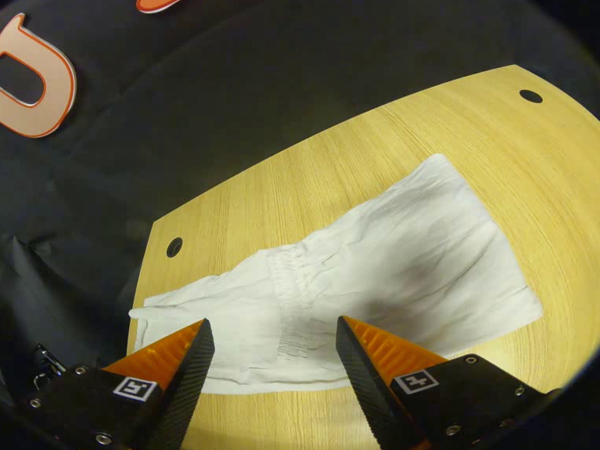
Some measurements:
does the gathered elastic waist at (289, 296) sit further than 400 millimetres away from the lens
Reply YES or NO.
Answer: NO.
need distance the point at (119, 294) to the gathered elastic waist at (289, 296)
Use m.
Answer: Roughly 0.71 metres.
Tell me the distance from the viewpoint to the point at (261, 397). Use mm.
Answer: Roughly 271 millimetres.
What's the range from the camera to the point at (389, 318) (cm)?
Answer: Roughly 23 centimetres.
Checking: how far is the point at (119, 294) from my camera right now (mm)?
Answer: Roughly 653 millimetres.
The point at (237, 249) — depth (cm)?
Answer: Roughly 46 centimetres.
